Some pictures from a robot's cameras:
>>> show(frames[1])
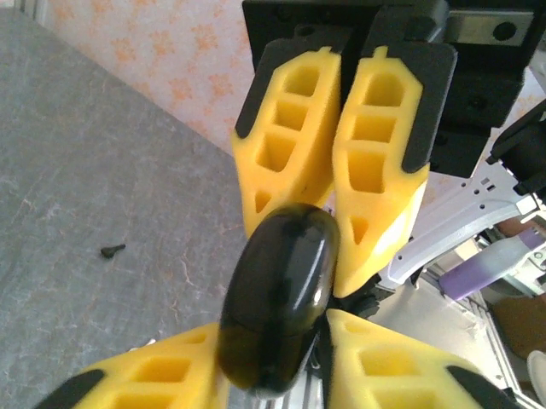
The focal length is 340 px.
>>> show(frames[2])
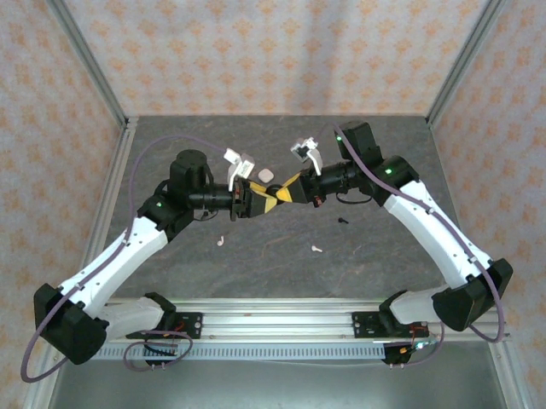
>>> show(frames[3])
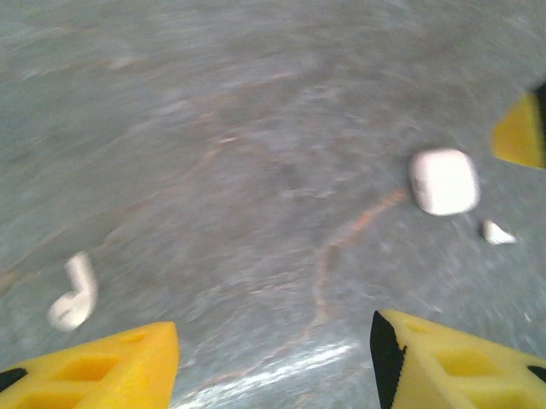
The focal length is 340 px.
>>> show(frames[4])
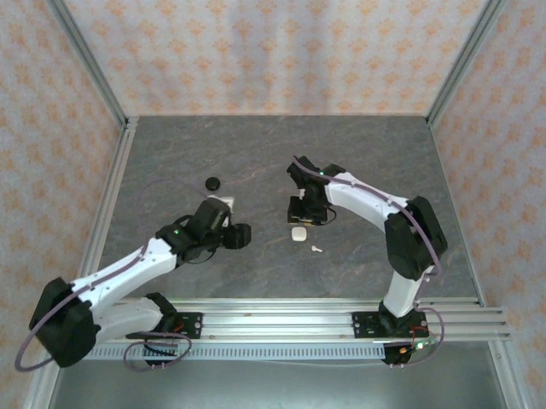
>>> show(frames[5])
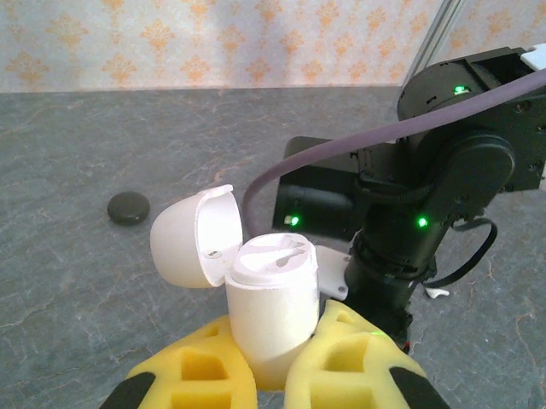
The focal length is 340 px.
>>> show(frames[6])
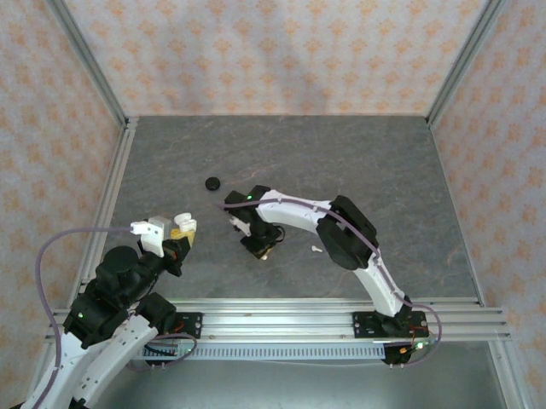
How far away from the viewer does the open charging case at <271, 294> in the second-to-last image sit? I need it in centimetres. 6.6
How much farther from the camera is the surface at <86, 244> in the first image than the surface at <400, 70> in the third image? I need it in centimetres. 16.0
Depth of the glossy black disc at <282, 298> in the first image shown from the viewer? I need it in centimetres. 6.9
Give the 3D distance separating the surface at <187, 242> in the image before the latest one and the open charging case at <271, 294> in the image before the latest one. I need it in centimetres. 2.0
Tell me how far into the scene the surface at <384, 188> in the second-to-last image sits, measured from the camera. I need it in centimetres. 20.8
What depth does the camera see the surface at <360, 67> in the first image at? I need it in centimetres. 9.8
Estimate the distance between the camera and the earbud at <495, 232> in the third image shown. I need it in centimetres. 25.3
